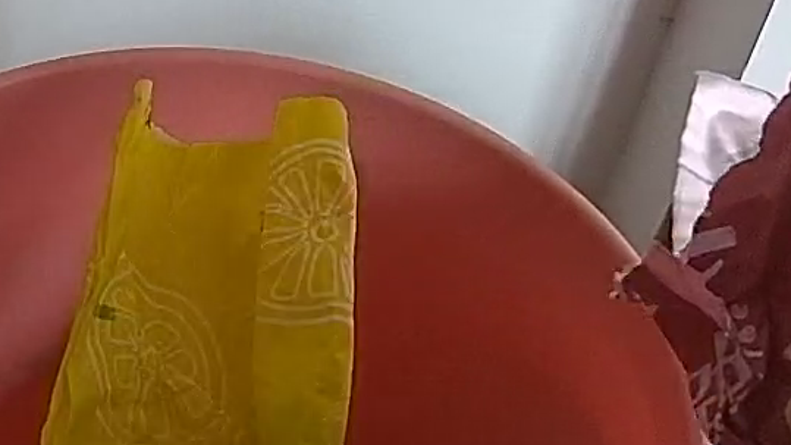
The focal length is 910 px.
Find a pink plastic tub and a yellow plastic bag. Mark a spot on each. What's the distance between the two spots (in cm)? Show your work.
Pink plastic tub: at (526, 435), depth ≈ 26.6 cm
Yellow plastic bag: at (209, 348), depth ≈ 13.6 cm
Gap in the image plane ≈ 8.7 cm
Depth gap = 26.6 − 13.6 = 13.0 cm
Total distance = √(gap in the image plane² + depth gap²) = √(8.7² + 13.0²) = 15.6 cm
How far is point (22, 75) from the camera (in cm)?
24.9
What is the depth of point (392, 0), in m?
0.651
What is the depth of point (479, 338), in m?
0.279
